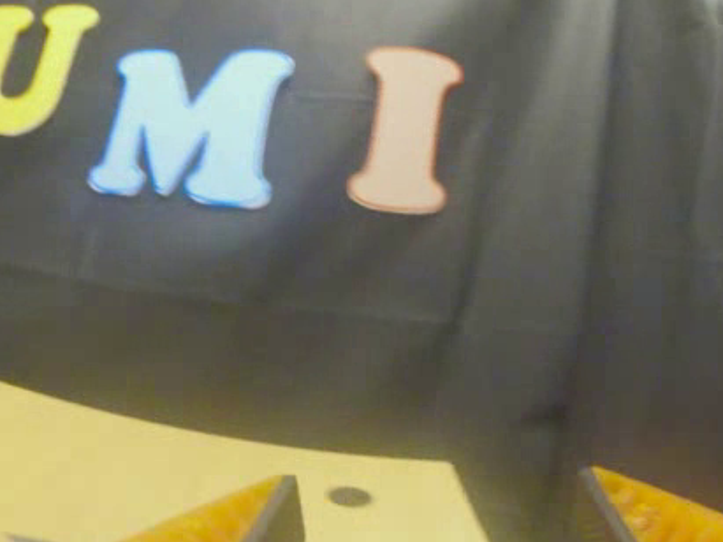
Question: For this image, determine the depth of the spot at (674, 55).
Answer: approx. 0.689 metres

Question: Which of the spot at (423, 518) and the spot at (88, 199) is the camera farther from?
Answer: the spot at (88, 199)

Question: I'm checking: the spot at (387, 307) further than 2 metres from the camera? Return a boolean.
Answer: false

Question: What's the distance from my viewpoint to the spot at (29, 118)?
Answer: approx. 0.818 metres

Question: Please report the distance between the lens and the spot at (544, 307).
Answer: approx. 0.773 metres

